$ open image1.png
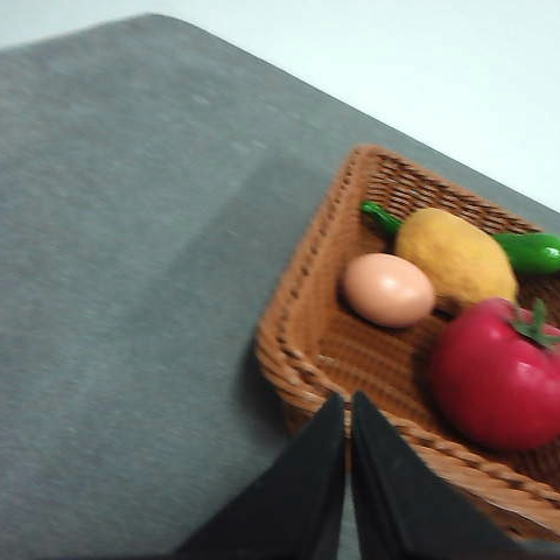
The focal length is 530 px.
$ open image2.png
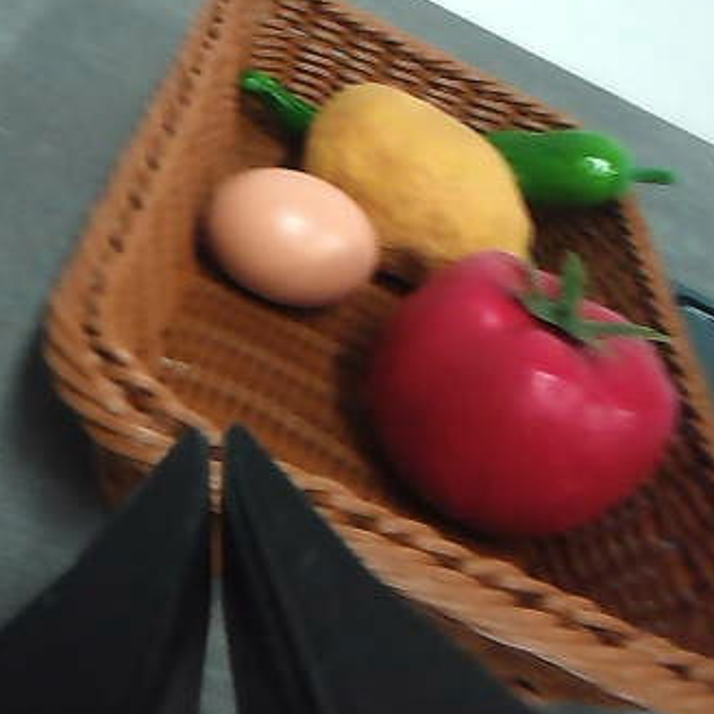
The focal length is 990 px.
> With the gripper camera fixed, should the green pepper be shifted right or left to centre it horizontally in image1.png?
Left
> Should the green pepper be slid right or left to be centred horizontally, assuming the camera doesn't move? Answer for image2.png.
Left
